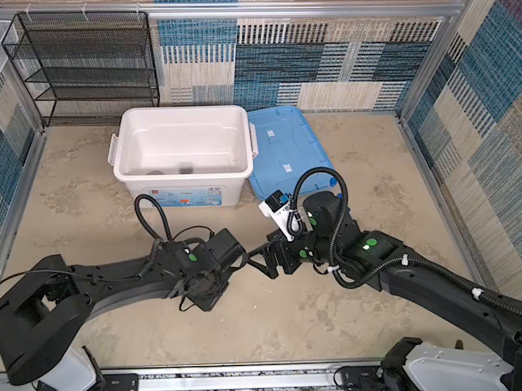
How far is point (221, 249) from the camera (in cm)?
66.8
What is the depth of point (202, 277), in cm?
61.8
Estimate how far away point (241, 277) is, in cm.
91.5
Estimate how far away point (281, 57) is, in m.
1.127
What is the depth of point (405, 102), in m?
1.240
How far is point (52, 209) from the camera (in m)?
1.019
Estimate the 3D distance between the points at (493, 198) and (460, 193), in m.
0.119
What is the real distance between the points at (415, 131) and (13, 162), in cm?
124.9
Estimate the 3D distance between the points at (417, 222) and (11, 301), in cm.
95.2
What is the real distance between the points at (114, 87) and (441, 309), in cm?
98.4
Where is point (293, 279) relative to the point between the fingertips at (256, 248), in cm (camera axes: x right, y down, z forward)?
5.7, 3.5, -9.1
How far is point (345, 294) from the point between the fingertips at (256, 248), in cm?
25.3
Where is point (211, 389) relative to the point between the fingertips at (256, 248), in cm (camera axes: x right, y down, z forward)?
-9.5, 26.9, -4.3
